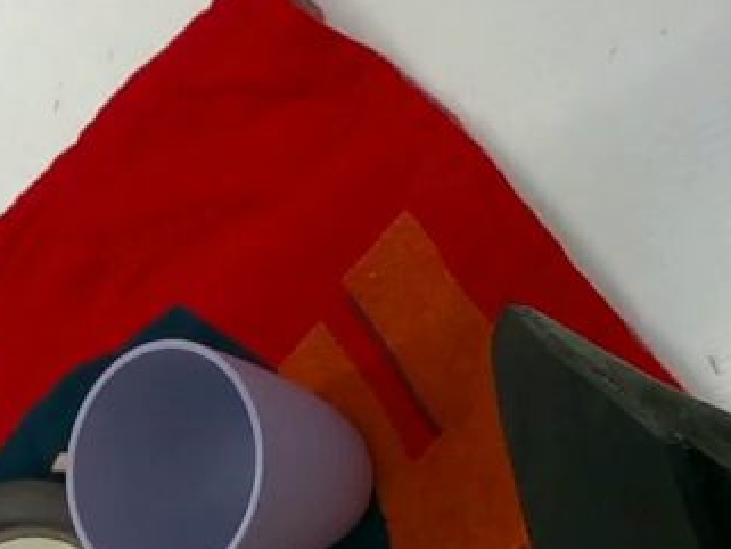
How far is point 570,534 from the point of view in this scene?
11.9 cm

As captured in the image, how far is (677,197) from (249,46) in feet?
0.658

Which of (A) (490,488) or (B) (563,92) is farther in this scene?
(B) (563,92)

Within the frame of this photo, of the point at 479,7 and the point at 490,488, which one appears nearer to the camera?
the point at 490,488

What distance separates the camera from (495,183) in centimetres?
35.6

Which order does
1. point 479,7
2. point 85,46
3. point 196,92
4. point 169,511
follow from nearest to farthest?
point 169,511, point 479,7, point 196,92, point 85,46

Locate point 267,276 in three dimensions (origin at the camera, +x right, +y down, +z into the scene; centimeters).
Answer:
(-4.4, 0.1, 39.5)

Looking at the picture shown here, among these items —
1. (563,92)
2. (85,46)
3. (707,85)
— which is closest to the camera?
(707,85)

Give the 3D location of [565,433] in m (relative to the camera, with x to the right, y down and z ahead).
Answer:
(0.025, 0.020, 0.119)

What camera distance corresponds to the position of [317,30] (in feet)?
1.299

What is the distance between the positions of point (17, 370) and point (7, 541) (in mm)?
85

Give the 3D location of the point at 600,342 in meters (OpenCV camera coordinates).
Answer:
(0.081, 0.023, 0.328)

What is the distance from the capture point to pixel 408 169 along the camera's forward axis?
376mm

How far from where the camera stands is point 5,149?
0.504 m

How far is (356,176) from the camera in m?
0.387

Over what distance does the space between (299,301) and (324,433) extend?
0.084m

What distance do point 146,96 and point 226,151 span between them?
63mm

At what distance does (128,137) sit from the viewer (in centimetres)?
44.4

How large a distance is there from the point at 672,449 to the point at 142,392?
24.4cm

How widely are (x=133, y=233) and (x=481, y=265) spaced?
17.7 cm

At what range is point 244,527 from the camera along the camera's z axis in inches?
10.25

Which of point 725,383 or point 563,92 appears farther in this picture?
point 563,92

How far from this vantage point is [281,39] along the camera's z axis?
0.406 m
